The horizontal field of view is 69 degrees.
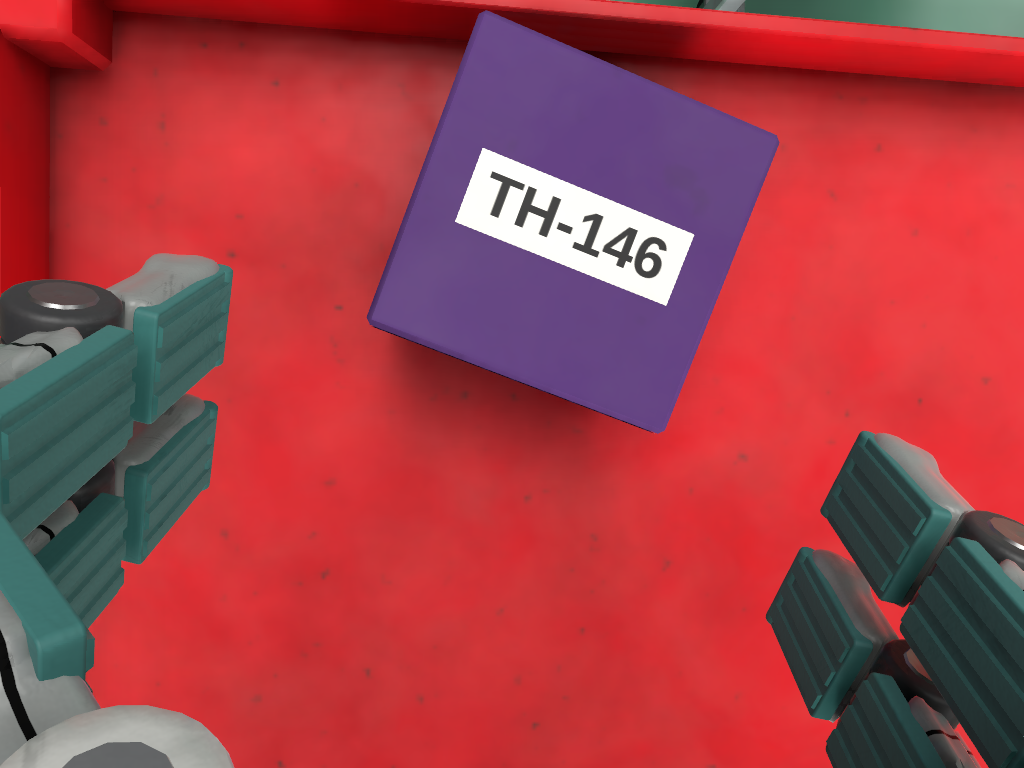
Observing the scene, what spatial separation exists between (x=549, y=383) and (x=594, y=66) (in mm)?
82

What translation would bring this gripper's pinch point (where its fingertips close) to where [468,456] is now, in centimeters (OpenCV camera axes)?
(-1.9, 1.3, 13.0)

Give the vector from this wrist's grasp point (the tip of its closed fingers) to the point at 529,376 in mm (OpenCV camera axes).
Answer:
(2, -16, 48)

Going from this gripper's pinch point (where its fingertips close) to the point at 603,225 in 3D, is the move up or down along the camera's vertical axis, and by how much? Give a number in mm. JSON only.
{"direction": "up", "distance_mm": 56}

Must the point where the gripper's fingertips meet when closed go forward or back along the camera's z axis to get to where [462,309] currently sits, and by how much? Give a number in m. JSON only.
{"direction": "forward", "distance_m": 0.046}

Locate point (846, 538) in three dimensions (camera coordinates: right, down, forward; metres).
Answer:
(0.062, 0.029, 0.138)

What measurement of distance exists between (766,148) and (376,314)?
11.1 centimetres

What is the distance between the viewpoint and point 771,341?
28.3cm

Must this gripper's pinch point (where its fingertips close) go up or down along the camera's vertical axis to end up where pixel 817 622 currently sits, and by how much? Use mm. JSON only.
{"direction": "down", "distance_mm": 31}

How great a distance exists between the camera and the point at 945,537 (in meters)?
0.121

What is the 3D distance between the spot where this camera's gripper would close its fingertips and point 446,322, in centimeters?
5.8

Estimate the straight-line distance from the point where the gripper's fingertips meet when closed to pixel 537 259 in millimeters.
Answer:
66

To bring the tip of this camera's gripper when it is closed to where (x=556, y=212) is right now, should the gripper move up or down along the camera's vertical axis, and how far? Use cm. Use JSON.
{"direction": "up", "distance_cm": 5.9}

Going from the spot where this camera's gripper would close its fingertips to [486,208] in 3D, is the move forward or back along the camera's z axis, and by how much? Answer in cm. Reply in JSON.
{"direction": "forward", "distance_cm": 4.3}

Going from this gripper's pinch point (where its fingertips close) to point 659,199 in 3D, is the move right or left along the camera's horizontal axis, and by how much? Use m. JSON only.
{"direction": "right", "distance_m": 0.036}

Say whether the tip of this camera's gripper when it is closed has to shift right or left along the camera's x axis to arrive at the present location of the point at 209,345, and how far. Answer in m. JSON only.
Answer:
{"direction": "left", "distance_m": 0.056}

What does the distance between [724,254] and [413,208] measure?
0.082 meters

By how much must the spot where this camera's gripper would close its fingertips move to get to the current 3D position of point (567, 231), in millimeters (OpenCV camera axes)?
(12, -54, 46)

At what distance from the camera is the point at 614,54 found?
0.269m

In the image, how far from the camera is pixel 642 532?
286 mm
